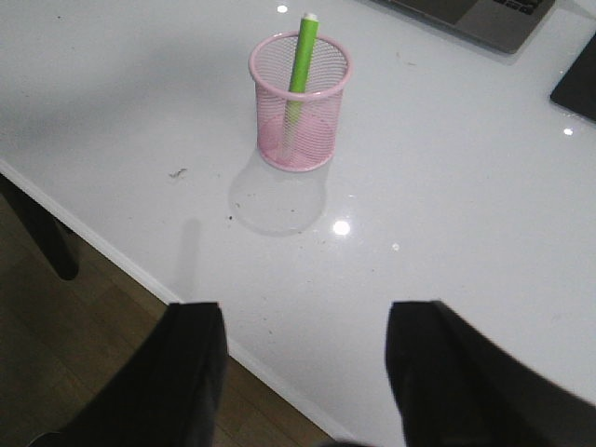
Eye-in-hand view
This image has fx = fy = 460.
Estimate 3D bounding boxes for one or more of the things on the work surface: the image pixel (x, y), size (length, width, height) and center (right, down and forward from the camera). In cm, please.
1. pink mesh pen holder: [296, 131], [8.6, 8.4, 9.9], [0.0, -11.1, 43.5] cm

